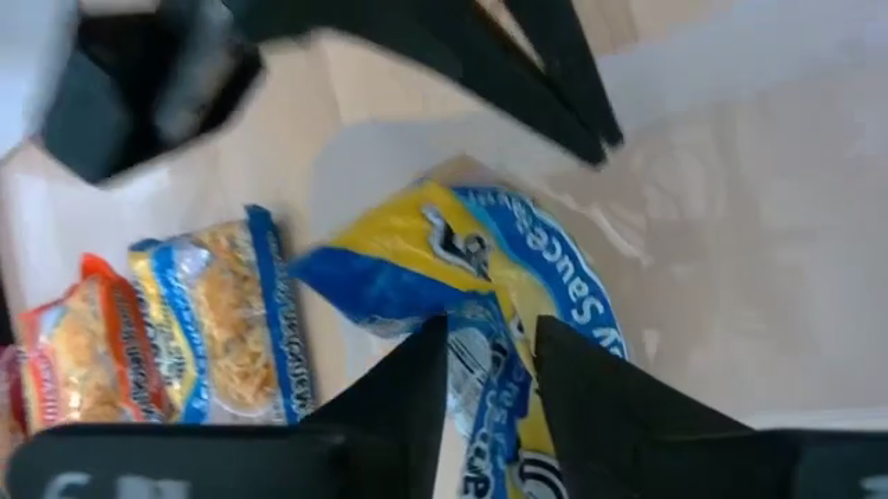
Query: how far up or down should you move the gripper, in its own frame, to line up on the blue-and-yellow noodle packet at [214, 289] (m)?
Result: Shift 0.04 metres down.
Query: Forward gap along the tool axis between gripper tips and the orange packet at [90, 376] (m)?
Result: It's 0.13 metres.
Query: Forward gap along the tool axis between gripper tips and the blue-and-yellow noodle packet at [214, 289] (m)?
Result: It's 0.11 metres.
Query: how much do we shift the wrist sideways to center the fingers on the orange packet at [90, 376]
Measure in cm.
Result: Approximately 23 centimetres to the left.
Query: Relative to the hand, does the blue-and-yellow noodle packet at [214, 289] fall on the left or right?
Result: That's left.
